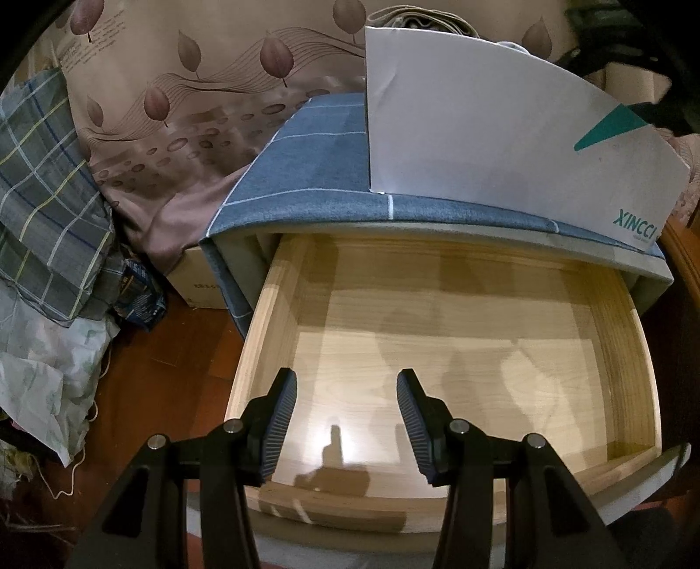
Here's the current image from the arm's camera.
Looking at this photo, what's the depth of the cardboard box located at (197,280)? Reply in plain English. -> 59.0 cm.
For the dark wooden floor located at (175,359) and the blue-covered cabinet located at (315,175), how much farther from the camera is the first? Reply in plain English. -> It's 42.3 cm farther away.
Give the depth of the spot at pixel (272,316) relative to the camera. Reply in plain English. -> 21.3 cm from the camera.
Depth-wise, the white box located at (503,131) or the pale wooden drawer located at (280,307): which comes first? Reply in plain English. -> The white box, it seems.
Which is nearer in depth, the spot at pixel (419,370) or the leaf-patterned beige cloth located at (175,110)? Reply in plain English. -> The spot at pixel (419,370) sits closer.
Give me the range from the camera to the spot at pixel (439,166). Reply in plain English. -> Estimated at 15.1 cm.
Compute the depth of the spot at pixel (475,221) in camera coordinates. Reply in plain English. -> Depth: 15.6 cm.
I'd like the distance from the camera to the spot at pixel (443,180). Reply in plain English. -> 15.8 cm.
